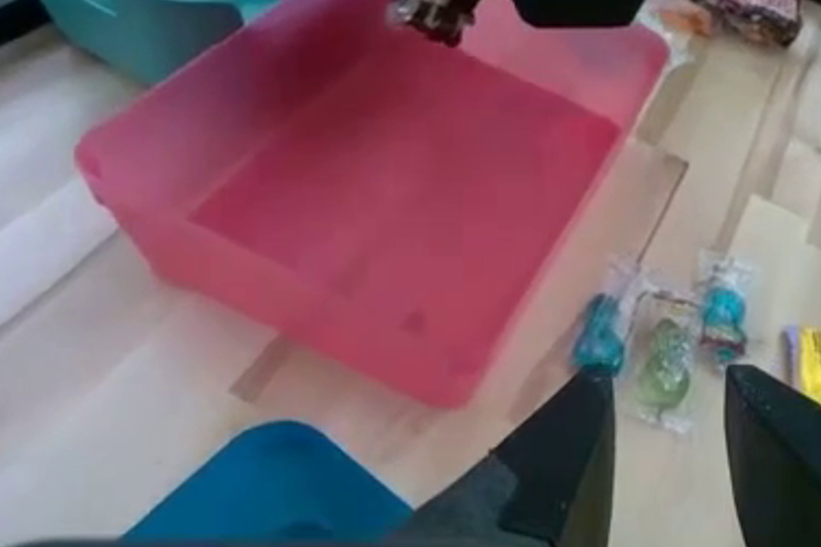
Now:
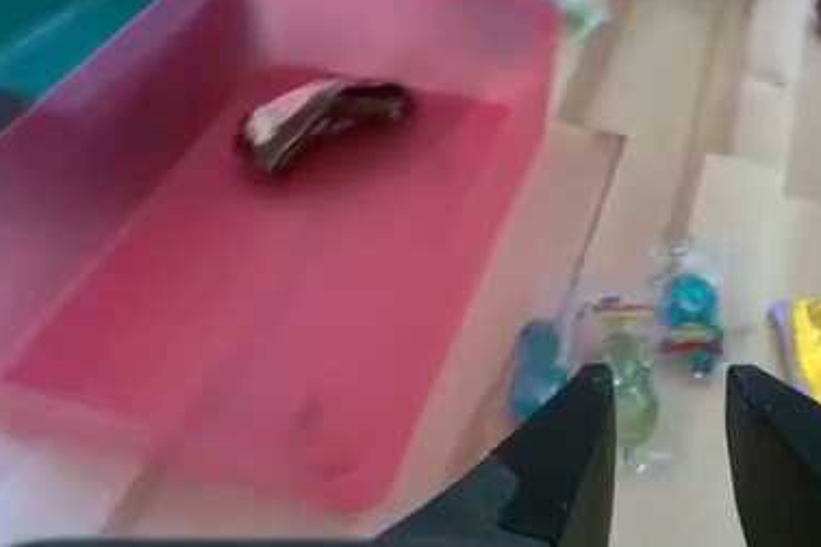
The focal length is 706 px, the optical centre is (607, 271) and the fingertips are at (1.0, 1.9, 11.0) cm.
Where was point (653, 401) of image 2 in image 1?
[687, 378]
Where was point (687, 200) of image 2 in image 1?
[731, 228]
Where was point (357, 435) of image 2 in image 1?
[452, 347]
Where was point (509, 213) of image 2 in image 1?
[589, 204]
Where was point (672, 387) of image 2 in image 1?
[700, 371]
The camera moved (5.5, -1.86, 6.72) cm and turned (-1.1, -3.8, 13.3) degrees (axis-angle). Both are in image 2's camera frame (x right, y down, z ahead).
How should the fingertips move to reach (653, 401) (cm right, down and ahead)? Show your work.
In image 1: (687, 378)
Lens distortion: small
With the camera's turn undone = (687, 378) rotated by (1.1, 3.8, -13.3) degrees = (755, 339)
Disparity in x = 755 - 653 = 102 px
Pixels from centre = 755 - 607 = 148 px
Depth = (focal length * move right - pixels from centre * move ahead) / disparity = (706 * 5.5 - 148 * 6.72) / 102 = (3883 - 994.56) / 102 = 2888.44 / 102 = 28.3 cm
Right of the camera = (x - centre x) * depth / focal length = (653 - 607) * 28.3 / 706 = 1.8 cm
Down from the camera = (y - centre y) * depth / focal length = (401 - 271) * 28.3 / 706 = 5.2 cm
Offset = (right, down, depth) - fingertips = (1.8, 5.2, 28.3) - (1.0, 1.9, 11.0) = (0.8, 3.3, 17.3) cm
Between the fingers? no
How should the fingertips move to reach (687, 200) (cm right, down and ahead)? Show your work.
In image 1: (731, 228)
Lens distortion: small
With the camera's turn undone = (731, 228) rotated by (1.1, 3.8, -13.3) degrees = (765, 181)
Disparity in x = 765 - 687 = 78 px
Pixels from centre = 765 - 607 = 158 px
Depth = (focal length * move right - pixels from centre * move ahead) / disparity = (706 * 5.5 - 158 * 6.72) / 78 = (3883 - 1061.76) / 78 = 2821.24 / 78 = 36.2 cm
Right of the camera = (x - centre x) * depth / focal length = (687 - 607) * 36.2 / 706 = 4.1 cm
Down from the camera = (y - centre y) * depth / focal length = (200 - 271) * 36.2 / 706 = -3.6 cm
Offset = (right, down, depth) - fingertips = (4.1, -3.6, 36.2) - (1.0, 1.9, 11.0) = (3.1, -5.5, 25.2) cm
Between the fingers? no
